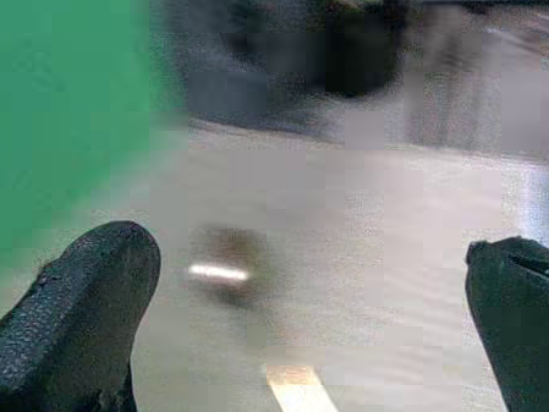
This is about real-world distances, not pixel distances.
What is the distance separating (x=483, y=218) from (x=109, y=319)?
303mm

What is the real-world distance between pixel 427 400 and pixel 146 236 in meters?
0.185

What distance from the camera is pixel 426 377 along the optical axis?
240 millimetres

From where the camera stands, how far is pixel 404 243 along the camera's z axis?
0.321 meters

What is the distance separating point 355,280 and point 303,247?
45 millimetres

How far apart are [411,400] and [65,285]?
7.92 inches

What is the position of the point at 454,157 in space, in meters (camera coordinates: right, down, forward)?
(0.141, -0.038, 0.393)

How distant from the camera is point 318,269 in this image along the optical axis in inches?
12.27

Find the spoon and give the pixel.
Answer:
(224, 274)

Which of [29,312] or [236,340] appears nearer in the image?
[29,312]

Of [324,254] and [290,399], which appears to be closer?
[290,399]

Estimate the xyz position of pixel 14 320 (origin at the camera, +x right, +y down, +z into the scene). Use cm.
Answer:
(-3.4, 1.5, 6.5)

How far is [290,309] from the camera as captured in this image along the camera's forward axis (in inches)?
11.32

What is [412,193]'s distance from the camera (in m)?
0.363

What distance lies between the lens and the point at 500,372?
90mm

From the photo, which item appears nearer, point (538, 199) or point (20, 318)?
point (20, 318)

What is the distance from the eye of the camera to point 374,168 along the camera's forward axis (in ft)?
1.298

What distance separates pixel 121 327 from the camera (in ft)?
0.268
